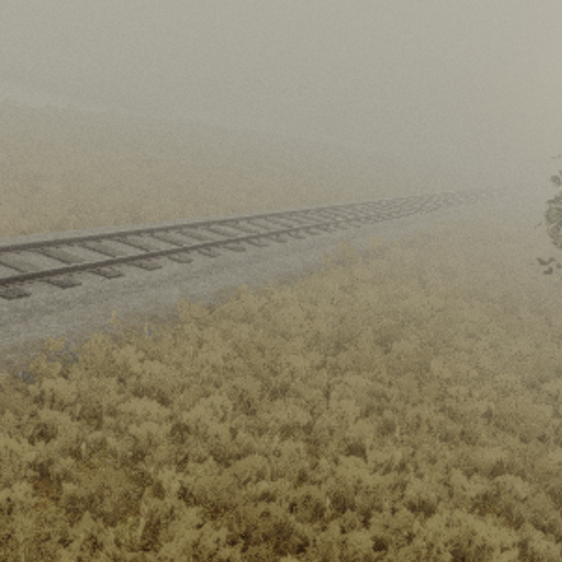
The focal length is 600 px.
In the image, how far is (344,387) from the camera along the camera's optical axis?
10.6 m

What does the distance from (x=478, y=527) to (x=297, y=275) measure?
1045 centimetres

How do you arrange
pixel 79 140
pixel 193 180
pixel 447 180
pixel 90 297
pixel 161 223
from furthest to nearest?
pixel 447 180 > pixel 79 140 > pixel 193 180 > pixel 161 223 > pixel 90 297

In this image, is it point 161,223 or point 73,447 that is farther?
point 161,223

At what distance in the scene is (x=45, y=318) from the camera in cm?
1123

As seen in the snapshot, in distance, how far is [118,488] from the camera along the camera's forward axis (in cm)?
718

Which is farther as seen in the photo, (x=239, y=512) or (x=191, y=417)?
(x=191, y=417)

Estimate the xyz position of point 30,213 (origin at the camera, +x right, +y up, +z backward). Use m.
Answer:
(-6.86, 1.82, -19.10)

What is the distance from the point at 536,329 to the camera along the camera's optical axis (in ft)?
50.6

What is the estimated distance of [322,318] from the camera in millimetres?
13702

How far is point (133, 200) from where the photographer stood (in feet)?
71.0

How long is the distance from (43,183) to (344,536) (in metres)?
17.4

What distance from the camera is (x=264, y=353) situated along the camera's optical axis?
11875 mm

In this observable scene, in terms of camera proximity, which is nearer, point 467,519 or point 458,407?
point 467,519

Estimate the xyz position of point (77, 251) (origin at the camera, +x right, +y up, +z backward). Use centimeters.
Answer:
(-434, 60, -1463)

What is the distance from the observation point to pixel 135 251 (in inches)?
603

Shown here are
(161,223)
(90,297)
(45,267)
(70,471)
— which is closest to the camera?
(70,471)

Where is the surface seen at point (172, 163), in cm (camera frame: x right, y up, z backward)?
(-490, 560, -3127)
